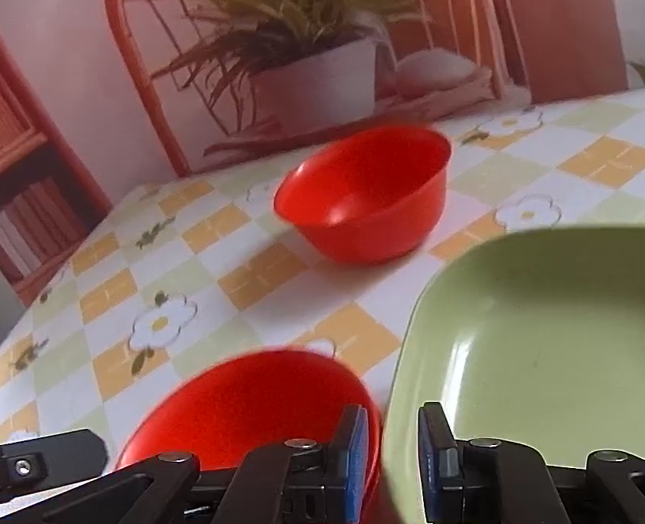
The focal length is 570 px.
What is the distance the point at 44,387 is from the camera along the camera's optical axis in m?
0.401

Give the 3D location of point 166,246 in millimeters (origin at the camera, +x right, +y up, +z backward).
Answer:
(-143, 14, -510)

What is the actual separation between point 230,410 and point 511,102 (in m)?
0.512

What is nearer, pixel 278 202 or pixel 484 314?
pixel 484 314

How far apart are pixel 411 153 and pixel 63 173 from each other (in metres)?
0.523

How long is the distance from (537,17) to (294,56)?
0.266 metres

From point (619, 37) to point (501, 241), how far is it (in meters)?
0.445

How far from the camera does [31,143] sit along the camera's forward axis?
67.6 cm

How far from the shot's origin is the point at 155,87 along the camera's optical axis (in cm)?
62.9

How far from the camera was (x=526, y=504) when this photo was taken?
2.86 inches

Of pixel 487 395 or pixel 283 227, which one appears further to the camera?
pixel 283 227

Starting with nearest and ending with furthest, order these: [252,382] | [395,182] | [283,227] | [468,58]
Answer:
[252,382], [395,182], [283,227], [468,58]

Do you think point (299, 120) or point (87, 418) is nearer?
point (87, 418)

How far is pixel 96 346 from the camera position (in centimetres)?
42.0

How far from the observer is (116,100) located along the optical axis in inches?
25.14

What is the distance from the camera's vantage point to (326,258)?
39.1 cm

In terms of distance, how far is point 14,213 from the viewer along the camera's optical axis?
2.380 feet

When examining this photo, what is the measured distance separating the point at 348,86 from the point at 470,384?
1.525 feet

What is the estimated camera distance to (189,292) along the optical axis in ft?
1.399

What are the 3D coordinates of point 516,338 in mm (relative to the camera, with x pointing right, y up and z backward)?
(81, -32, -229)

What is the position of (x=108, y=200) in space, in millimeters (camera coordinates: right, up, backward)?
(-292, 84, -741)

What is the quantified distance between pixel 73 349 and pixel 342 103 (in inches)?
15.18

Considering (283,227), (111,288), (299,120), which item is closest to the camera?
(283,227)
